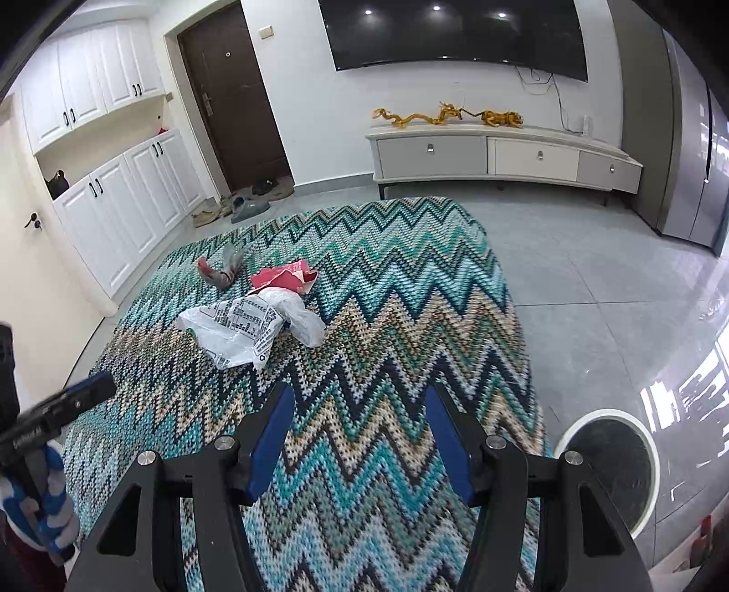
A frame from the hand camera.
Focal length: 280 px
Which of these two is further from the camera: the point at column 171, row 206, the crinkly white plastic bag at column 246, row 331?
the point at column 171, row 206
Camera distance of the point at column 511, row 177?
125.8 cm
Which is closer to the camera if you compare the point at column 360, row 421 and the point at column 303, row 346?
the point at column 360, row 421
Tell me which of the point at column 276, row 83 and the point at column 259, row 307 sits nearer to the lens.
the point at column 259, row 307
Let me know the depth of the point at column 567, row 244.
99.5 cm
Between the crinkly white plastic bag at column 246, row 331 and the point at column 360, row 421, how far is it?
13.5 cm
